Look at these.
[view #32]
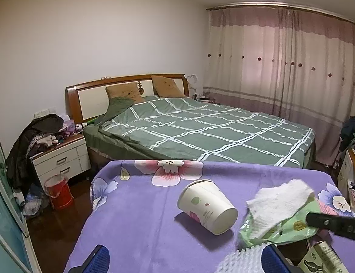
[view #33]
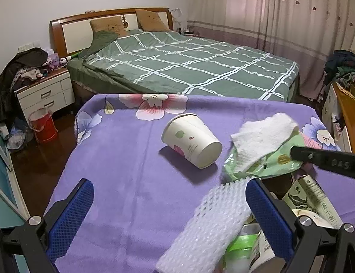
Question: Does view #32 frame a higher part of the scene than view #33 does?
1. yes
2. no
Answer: 1

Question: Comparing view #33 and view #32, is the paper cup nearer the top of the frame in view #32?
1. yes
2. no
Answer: 2

